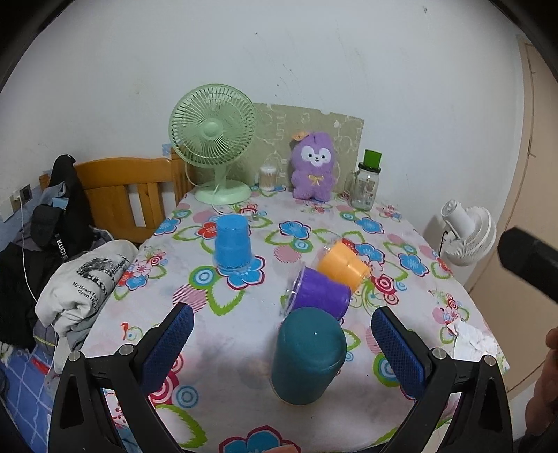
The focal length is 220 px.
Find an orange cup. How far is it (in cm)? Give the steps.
Pixel: (344, 266)
Edges: (326, 251), (361, 283)
Size in the image = sqrt((361 - 326)^2 + (283 - 251)^2) = 47 px
Real size: about 7.3 cm
Depth = focal length * real size / size in the image = 220 * 7.3 / 47 = 34.2 cm
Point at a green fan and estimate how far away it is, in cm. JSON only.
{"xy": [212, 139], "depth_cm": 43.5}
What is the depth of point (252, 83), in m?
0.53
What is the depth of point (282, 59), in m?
0.48
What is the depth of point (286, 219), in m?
0.53
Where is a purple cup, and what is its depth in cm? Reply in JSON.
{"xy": [319, 294], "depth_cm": 25.8}
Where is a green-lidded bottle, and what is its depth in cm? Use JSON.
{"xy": [366, 181], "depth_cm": 58.4}
